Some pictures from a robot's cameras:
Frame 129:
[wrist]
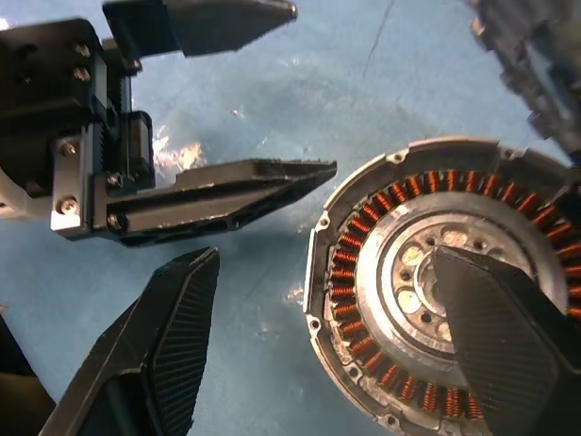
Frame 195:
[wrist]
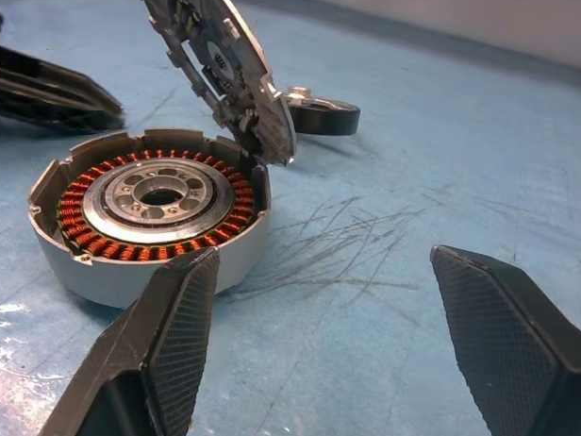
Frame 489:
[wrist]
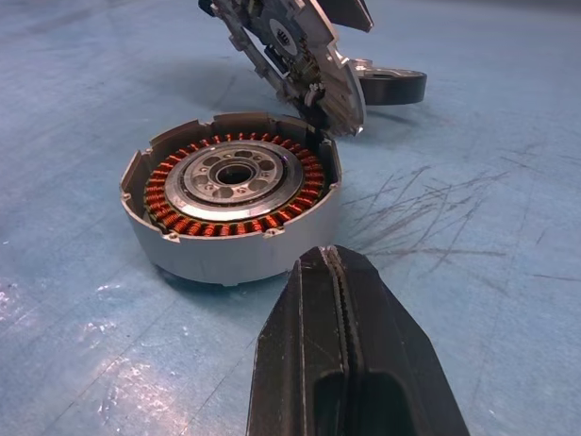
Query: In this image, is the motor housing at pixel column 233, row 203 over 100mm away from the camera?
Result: yes
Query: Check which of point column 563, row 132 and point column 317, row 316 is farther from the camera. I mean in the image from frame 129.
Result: point column 317, row 316
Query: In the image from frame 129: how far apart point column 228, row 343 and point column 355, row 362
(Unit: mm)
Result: 63
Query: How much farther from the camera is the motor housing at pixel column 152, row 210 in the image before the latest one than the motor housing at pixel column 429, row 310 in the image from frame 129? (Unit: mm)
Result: 30
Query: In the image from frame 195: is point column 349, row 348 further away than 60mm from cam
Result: yes
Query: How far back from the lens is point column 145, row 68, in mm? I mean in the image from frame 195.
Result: 329
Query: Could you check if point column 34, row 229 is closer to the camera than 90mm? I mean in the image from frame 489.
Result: no
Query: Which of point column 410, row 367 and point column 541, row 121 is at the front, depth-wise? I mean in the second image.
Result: point column 410, row 367
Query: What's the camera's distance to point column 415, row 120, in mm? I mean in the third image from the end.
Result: 173
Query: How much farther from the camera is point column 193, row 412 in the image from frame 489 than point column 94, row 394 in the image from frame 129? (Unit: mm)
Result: 66
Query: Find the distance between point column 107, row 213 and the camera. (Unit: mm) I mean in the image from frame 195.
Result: 145
